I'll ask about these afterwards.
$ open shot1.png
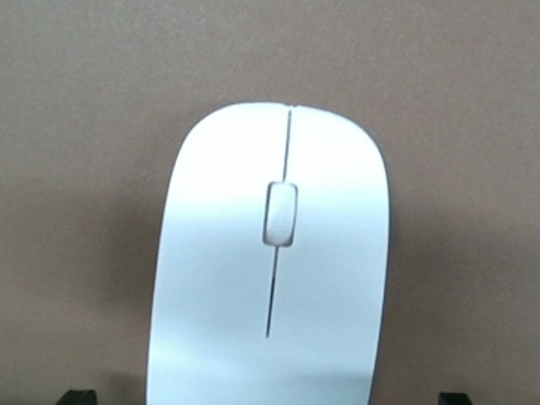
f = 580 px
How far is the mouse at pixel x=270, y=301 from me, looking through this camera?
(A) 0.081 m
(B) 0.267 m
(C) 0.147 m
C
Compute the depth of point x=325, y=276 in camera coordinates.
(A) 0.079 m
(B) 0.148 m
B
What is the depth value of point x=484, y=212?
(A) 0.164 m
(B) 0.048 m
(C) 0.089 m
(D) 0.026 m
A
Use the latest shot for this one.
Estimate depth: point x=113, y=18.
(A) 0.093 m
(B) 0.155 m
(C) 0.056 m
B
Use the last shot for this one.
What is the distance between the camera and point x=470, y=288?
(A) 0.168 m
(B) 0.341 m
A
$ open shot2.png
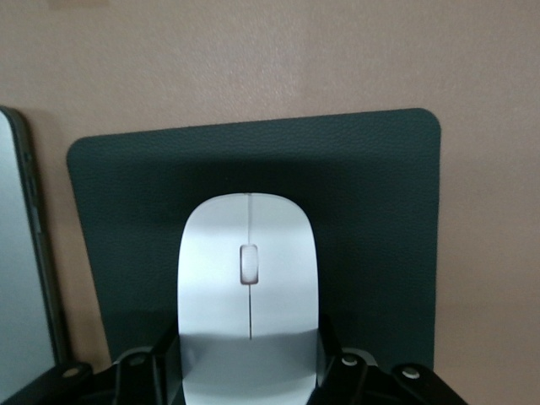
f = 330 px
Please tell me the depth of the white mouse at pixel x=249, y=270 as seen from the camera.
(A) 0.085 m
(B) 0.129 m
B
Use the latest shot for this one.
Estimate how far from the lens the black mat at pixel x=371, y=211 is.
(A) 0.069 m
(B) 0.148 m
B
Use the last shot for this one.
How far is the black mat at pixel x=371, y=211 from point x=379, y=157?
0.024 m
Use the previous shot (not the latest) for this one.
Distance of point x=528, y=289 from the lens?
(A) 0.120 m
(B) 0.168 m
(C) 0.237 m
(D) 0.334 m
B
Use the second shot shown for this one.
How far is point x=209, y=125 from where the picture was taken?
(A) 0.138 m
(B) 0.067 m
A
